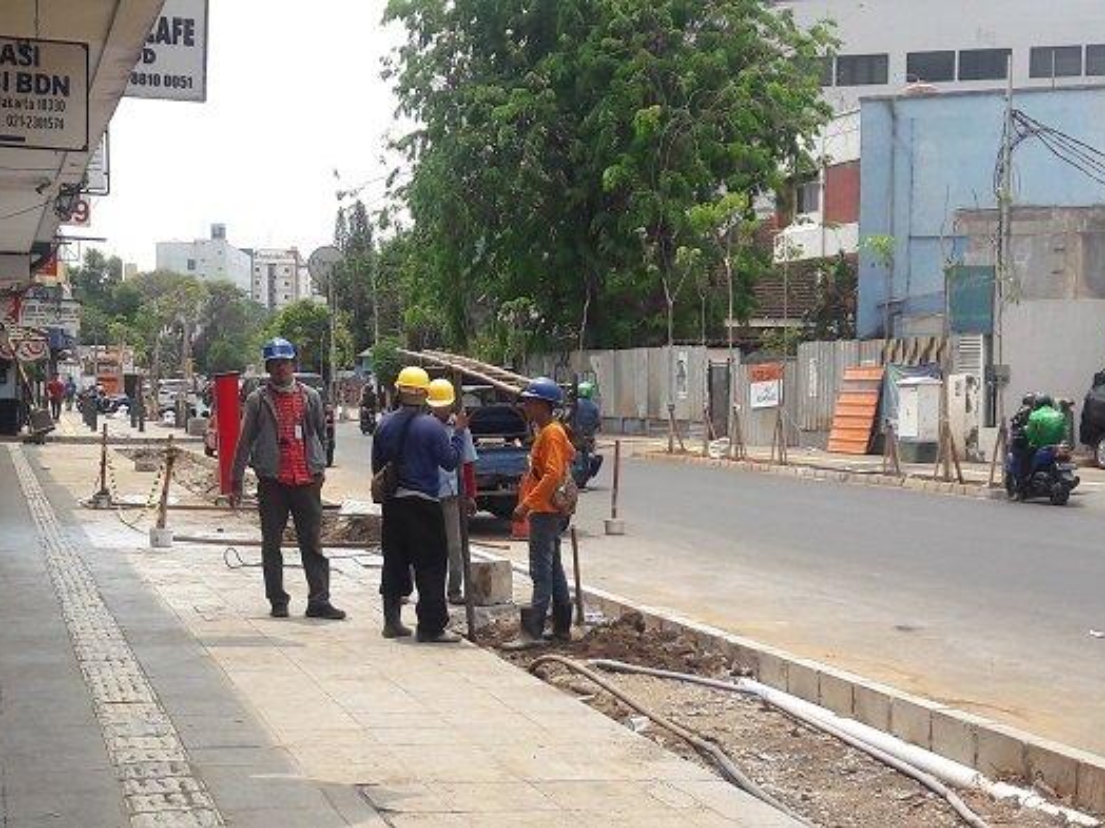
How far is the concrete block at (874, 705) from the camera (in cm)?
798.8
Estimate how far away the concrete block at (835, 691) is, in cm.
832.8
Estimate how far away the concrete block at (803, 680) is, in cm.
863.7
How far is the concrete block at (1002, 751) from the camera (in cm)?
698.8
